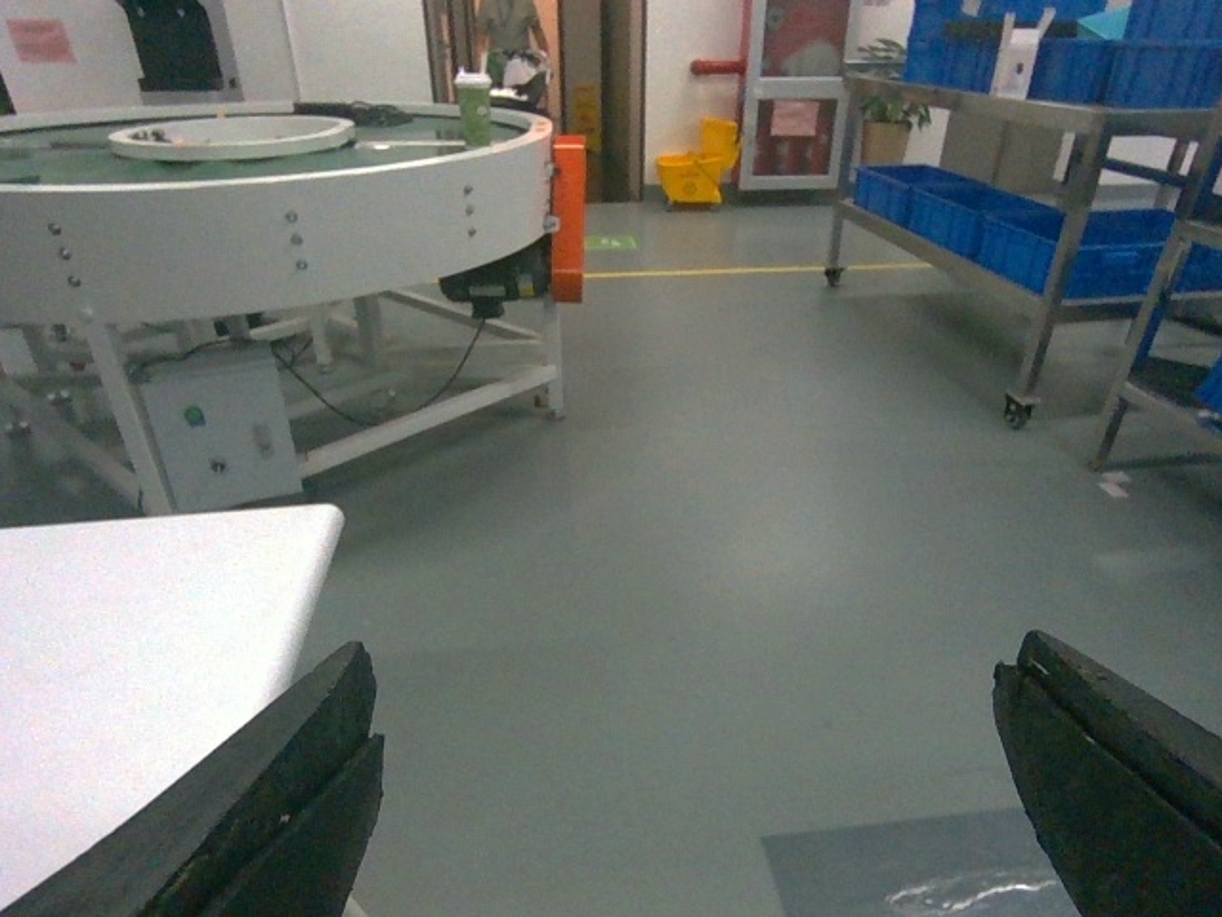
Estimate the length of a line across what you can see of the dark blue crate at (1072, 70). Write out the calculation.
Actual span ≈ 23.5 cm
Edges: (1036, 66), (1108, 74)
Span in the image = √((1108 − 1036)² + (74 − 66)²) = 72 px
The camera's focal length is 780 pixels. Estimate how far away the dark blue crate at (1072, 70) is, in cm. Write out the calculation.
Distance from the camera = focal length × actual span / span in the image = 780 × 23.5 / 72 = 254.6 cm
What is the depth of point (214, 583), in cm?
52.0
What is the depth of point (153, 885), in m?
0.062
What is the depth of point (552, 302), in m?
2.238
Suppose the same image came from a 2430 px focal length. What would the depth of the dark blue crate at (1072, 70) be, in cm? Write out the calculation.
Distance from the camera = focal length × actual span / span in the image = 2430 × 23.5 / 72 = 793.1 cm
